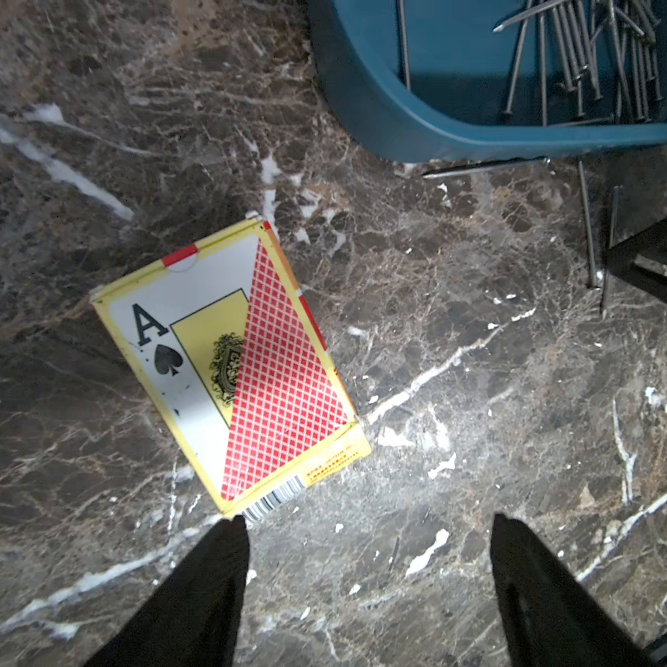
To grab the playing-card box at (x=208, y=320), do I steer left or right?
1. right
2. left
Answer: 2
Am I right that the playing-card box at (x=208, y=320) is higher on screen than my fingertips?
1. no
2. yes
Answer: 2
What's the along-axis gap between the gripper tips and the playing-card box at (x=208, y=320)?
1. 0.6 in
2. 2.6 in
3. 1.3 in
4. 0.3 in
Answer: 2
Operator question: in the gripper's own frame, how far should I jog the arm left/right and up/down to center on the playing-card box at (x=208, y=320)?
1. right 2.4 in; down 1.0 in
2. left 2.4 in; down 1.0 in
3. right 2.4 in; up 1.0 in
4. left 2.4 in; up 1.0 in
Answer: 4
